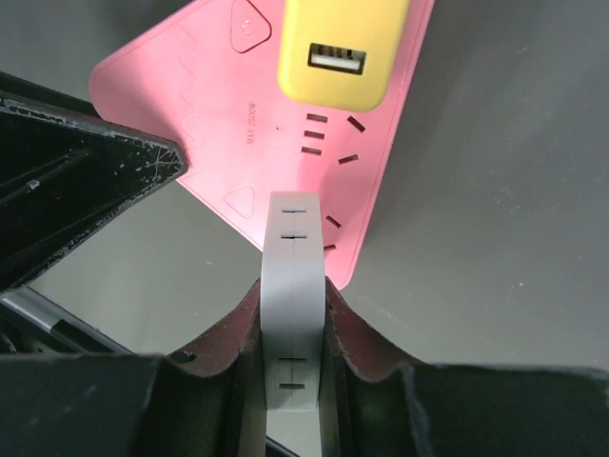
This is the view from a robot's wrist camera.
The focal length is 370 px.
> the pink power strip at x=228, y=105 further than 9 cm from cam
Yes.
> Between point x=440, y=307 and point x=568, y=257, what's closest to the camera? Reply in plain English.
That's point x=568, y=257.
> distance from camera to the plug at x=293, y=249? Reply in plain English.
Around 10.4 cm.
> Which one's nearer, the yellow block at x=338, y=48 or point x=63, y=264? Reply in plain English.
Should be the yellow block at x=338, y=48.
> Could you estimate how much farther point x=269, y=427 is from the camera than point x=193, y=359? Reply in plain English.
Around 24.2 cm deeper.
> How far back from the lens is point x=338, y=348? Reply in plain English.
Estimated at 7.9 cm.
> What depth would a depth sensor at the camera report for point x=329, y=66? Reply in plain English.
Depth: 8.3 cm.
> What distance is there between point x=338, y=348 and the pink power strip at x=228, y=105? Reply in plain English.
Around 9.8 cm.
